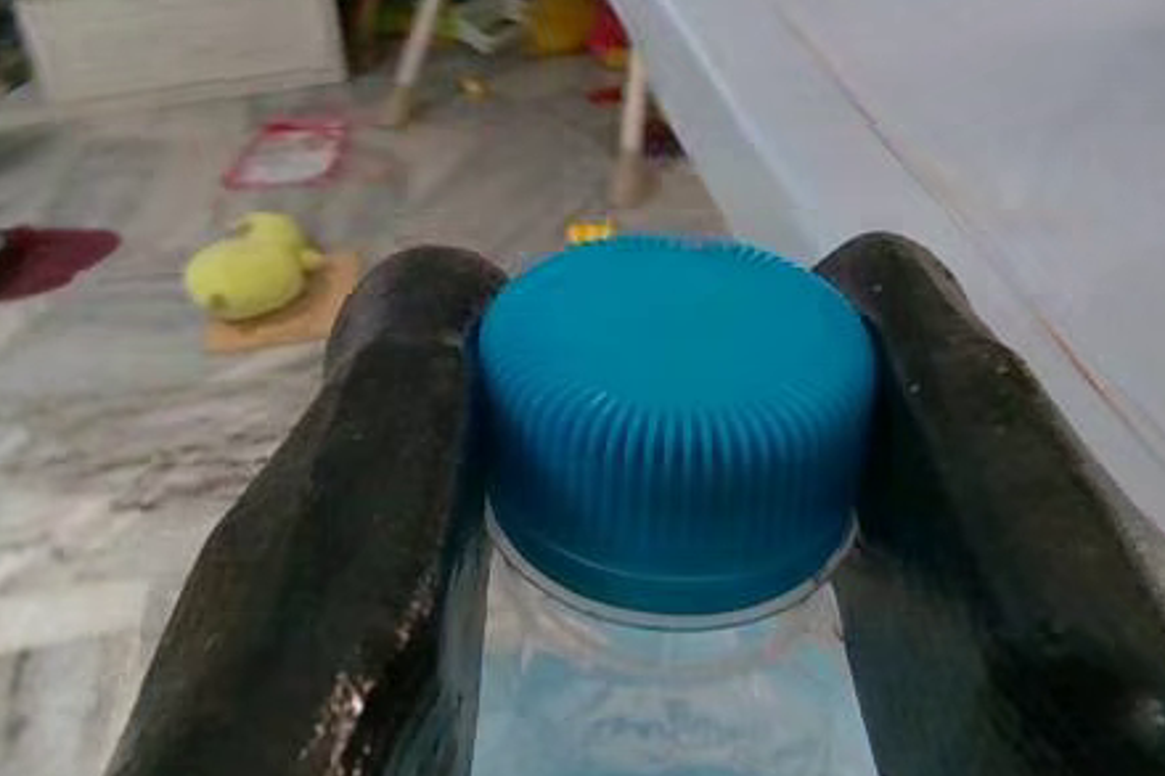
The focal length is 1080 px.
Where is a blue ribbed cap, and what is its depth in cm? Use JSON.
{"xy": [679, 385], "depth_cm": 7.3}
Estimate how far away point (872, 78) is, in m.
0.332
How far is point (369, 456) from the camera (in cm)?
6.5
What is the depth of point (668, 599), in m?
0.076
